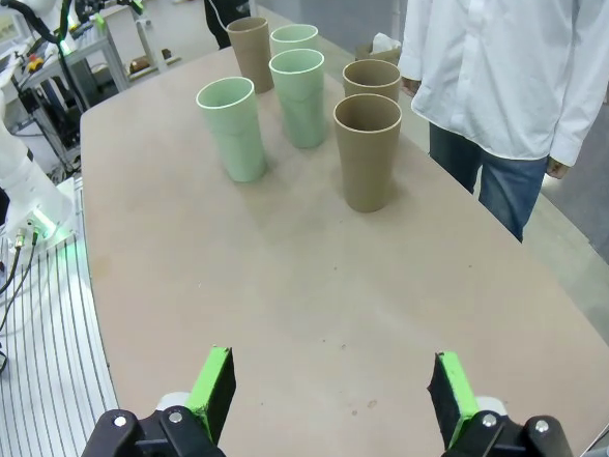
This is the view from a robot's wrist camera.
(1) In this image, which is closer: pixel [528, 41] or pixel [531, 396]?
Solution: Pixel [531, 396] sits closer.
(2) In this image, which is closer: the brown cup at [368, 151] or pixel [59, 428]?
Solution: The brown cup at [368, 151] sits closer.
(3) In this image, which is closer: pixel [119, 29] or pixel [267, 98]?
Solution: Pixel [267, 98] sits closer.
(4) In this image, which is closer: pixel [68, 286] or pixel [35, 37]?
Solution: Pixel [68, 286] sits closer.
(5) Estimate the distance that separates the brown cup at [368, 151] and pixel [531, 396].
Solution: Around 36.8 centimetres, point to point.
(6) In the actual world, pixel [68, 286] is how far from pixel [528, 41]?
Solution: About 104.7 centimetres.
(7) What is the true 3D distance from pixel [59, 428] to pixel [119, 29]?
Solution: I'd say 440.6 centimetres.
